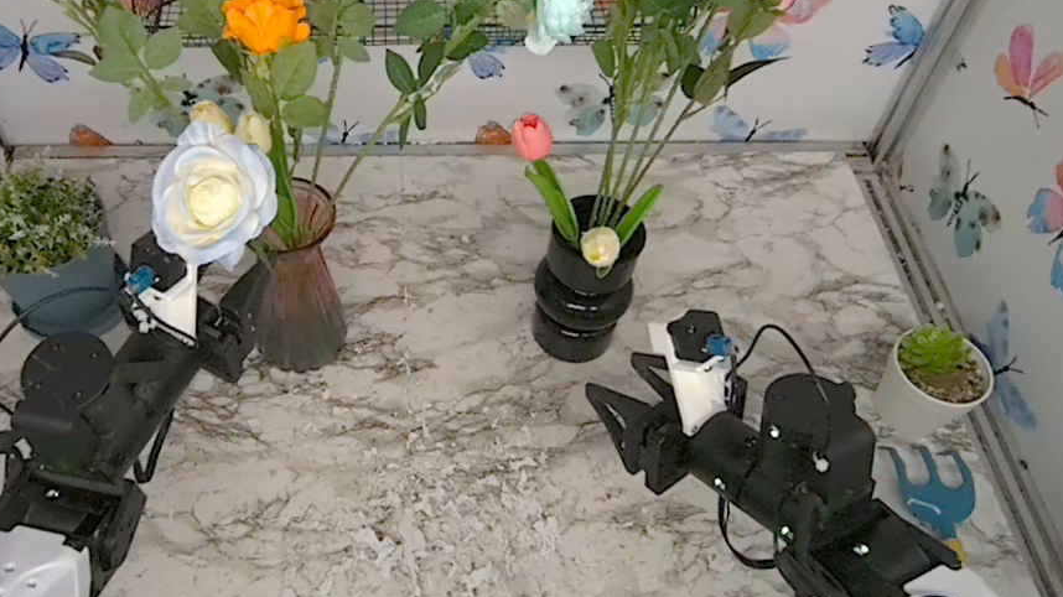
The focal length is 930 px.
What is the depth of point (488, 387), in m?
1.01
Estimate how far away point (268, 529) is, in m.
0.91
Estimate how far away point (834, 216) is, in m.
1.16
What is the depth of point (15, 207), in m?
0.93
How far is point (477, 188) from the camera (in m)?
1.20
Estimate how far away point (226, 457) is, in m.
0.96
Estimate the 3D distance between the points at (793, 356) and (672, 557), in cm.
28.7
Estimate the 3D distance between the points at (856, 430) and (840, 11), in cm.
67.9
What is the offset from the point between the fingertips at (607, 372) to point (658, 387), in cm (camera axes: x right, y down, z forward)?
4.2, 1.2, -0.5
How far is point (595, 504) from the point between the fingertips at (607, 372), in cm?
19.1
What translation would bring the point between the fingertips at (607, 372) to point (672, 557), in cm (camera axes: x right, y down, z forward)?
8.1, 19.0, 8.7
